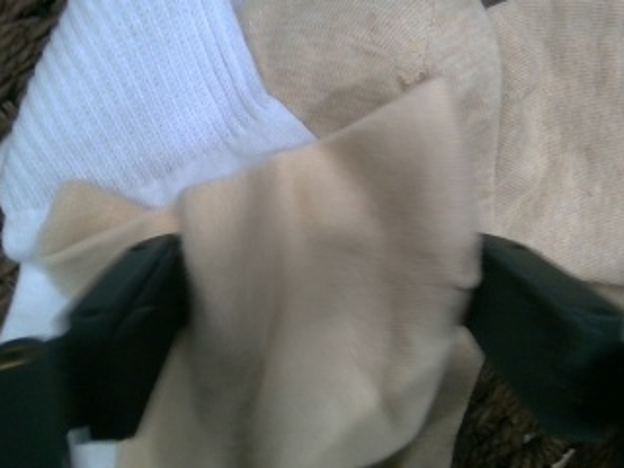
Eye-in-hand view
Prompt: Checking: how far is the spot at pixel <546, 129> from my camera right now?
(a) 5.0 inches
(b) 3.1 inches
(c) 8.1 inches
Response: a

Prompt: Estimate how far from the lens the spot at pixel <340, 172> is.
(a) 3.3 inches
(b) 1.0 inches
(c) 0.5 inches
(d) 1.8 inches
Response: a

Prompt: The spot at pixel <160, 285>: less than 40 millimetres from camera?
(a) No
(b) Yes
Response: a

